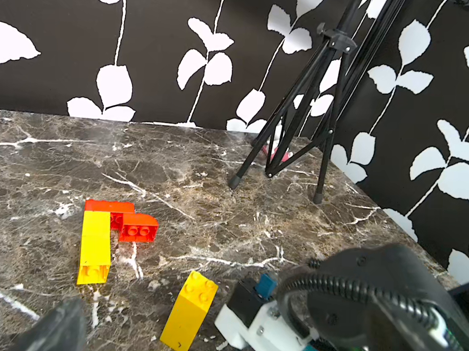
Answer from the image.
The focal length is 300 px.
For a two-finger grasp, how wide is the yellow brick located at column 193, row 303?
0.031 m

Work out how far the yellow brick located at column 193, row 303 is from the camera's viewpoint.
0.287 m

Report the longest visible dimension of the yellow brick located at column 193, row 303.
0.082 m

